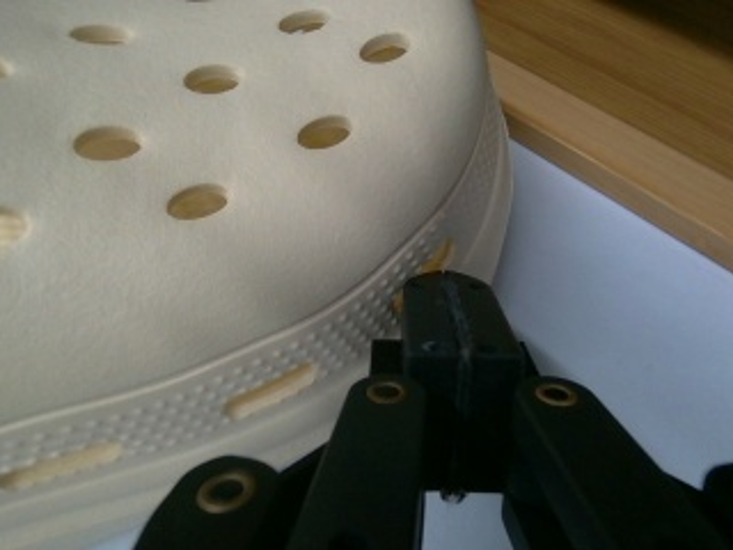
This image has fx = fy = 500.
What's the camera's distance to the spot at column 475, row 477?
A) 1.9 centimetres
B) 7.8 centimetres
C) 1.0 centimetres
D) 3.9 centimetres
B) 7.8 centimetres
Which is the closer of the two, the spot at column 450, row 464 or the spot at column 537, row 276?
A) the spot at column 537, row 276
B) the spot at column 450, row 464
B) the spot at column 450, row 464
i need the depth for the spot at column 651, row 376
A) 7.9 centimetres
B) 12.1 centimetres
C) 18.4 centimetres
B) 12.1 centimetres
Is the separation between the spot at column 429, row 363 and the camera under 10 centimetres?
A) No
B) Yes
B) Yes
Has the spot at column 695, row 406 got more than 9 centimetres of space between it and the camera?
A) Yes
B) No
A) Yes
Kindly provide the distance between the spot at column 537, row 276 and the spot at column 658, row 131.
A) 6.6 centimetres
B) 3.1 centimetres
A) 6.6 centimetres
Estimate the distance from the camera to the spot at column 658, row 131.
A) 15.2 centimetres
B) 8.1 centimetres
A) 15.2 centimetres
